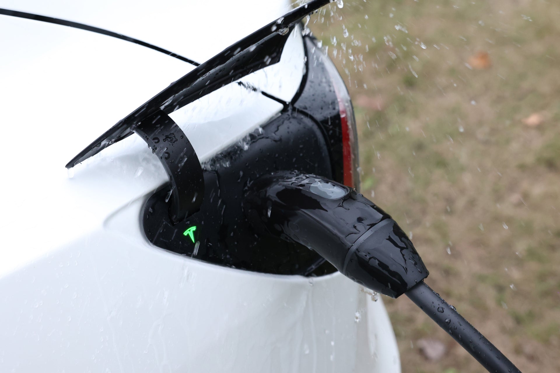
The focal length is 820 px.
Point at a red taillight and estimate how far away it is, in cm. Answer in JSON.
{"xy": [345, 128], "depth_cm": 73.8}
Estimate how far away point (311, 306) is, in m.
0.697
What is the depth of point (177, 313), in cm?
59.1
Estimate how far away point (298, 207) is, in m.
0.634
